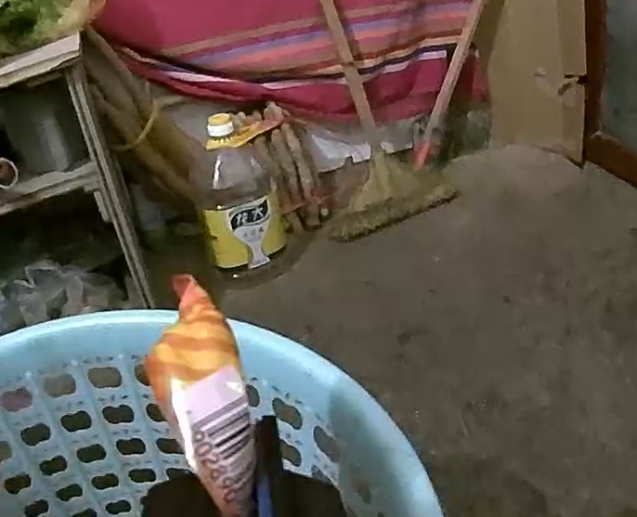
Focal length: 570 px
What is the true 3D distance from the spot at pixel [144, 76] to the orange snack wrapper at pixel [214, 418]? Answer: 45.1 inches
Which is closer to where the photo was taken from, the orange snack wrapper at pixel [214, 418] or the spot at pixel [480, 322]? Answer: the orange snack wrapper at pixel [214, 418]
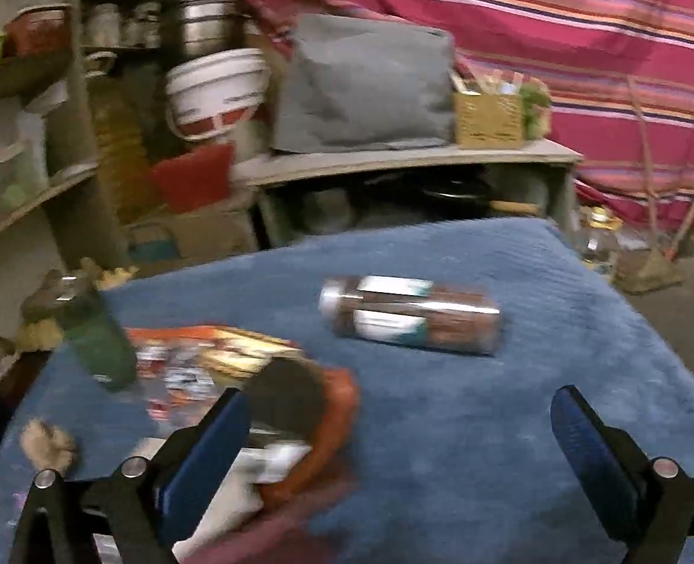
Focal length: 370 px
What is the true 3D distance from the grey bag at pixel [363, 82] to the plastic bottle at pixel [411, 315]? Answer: 26.5 inches
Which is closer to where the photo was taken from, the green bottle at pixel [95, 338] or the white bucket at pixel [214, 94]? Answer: the green bottle
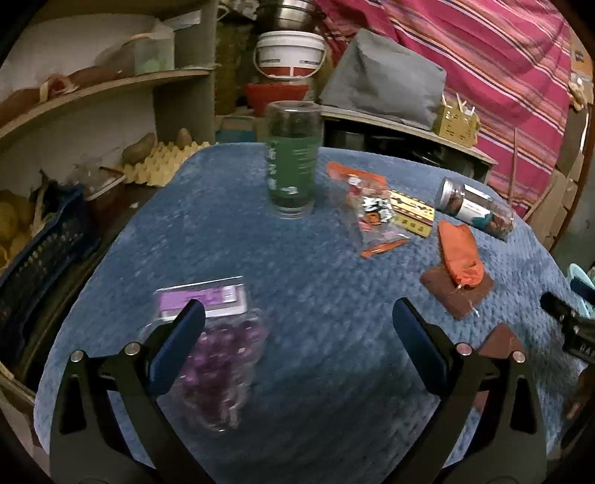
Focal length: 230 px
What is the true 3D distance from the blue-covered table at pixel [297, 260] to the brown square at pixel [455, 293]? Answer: 6.1 inches
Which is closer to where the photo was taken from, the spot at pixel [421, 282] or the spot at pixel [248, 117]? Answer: the spot at pixel [421, 282]
